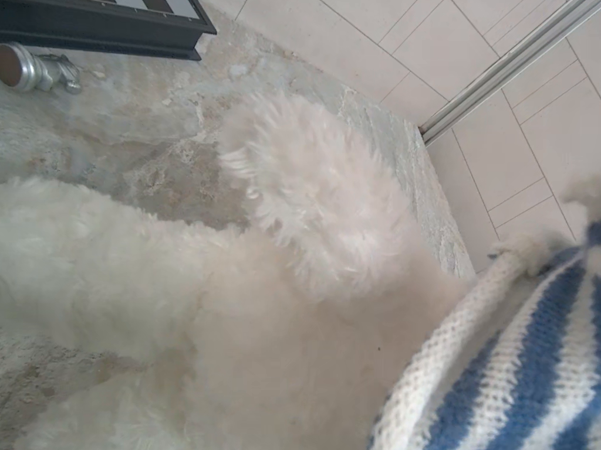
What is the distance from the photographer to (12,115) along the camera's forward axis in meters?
0.321

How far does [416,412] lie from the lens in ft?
0.250

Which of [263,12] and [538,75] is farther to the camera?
[538,75]

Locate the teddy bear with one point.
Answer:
[195,329]

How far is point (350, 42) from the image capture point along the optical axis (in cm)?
66.0

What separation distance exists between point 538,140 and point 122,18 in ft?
2.208

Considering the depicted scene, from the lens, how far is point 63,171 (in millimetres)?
320

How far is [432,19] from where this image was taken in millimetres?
653

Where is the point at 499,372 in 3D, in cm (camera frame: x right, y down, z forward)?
(4.2, 2.9, 7.5)

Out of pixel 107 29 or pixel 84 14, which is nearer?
pixel 84 14

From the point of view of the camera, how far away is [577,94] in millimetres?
653

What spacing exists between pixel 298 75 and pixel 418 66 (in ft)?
0.868

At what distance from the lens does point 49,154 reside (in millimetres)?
321

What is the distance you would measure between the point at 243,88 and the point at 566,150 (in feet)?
1.860

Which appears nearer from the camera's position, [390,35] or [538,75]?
[390,35]

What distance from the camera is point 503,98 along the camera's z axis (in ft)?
2.487

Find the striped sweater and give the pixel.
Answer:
[592, 377]

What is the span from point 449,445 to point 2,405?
24.9cm

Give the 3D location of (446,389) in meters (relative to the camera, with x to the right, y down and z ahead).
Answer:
(0.032, 0.034, 0.079)
